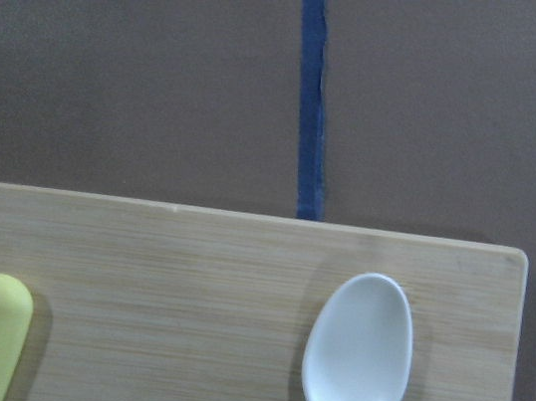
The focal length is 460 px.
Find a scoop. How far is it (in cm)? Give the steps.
Pixel: (359, 352)
Edges: (302, 375), (408, 375)
Size in the image = 408 − 302 = 106 px
Actual size ≈ 3.5 cm
Distance = focal length × actual size ÷ size in the image = 460 × 3.5 ÷ 106 = 15.2 cm
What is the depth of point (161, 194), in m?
0.177
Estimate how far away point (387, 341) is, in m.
0.151
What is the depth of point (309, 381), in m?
0.150
